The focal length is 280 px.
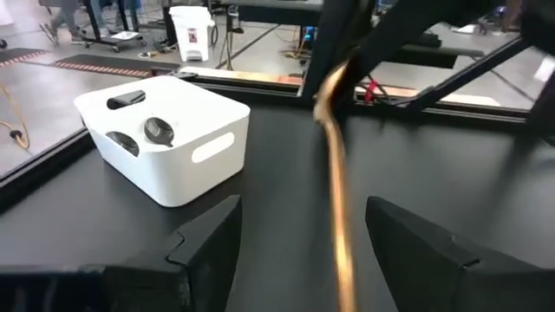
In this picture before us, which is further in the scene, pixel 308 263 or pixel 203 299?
pixel 308 263

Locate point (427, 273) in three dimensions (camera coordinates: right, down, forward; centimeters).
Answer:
(3.7, 2.9, 6.9)

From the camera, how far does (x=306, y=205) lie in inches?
12.74

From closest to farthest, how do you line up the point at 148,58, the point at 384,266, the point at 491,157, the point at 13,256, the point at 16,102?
the point at 384,266, the point at 13,256, the point at 491,157, the point at 16,102, the point at 148,58

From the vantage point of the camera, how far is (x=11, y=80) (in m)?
2.74

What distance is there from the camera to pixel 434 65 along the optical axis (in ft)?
2.68

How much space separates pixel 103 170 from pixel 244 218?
203 millimetres

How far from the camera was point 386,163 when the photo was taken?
0.40 m

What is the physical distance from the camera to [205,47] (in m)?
3.37

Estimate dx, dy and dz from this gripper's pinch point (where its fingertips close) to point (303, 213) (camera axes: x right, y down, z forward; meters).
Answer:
(0.016, 0.042, 0.203)

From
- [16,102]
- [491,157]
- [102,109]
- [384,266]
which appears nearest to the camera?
[384,266]

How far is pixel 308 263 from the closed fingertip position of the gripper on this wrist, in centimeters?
17.0

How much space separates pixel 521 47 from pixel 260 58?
11.483ft

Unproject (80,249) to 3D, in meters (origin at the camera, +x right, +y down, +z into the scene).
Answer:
(-0.186, 0.084, 0.259)

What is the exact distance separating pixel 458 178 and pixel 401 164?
0.244ft

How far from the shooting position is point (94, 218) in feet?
0.95

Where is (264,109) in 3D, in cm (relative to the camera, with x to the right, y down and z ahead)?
(-2.8, -9.3, 53.3)

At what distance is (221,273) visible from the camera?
0.08 metres

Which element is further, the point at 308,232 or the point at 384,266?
the point at 308,232

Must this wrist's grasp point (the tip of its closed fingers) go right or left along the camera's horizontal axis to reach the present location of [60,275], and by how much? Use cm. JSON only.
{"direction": "left", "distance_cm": 3.7}

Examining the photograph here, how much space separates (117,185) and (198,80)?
0.35m

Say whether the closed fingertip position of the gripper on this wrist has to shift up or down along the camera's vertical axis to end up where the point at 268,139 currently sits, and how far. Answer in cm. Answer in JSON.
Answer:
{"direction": "up", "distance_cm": 4.8}

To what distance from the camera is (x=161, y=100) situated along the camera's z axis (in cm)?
42.8

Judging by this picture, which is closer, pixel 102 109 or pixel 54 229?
pixel 54 229

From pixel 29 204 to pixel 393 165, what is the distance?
446 mm

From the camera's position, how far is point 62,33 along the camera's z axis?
4.08 meters

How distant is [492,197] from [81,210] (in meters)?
0.49
